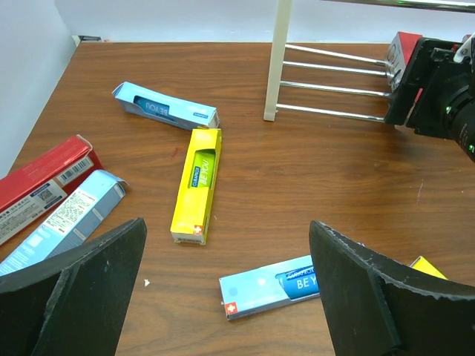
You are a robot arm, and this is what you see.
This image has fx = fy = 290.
1. After the yellow toothpaste located at (x=197, y=185) and the light blue toothpaste located at (x=278, y=285) trade places, the light blue toothpaste located at (x=278, y=285) ends up on which side of where it started in the image, right or left?
A: right
B: left
B
2. Mirror the photo across its vertical centre line. From the yellow toothpaste located at (x=197, y=185), which way is the light blue toothpaste located at (x=278, y=285) now, left or right?
A: right
B: left
B
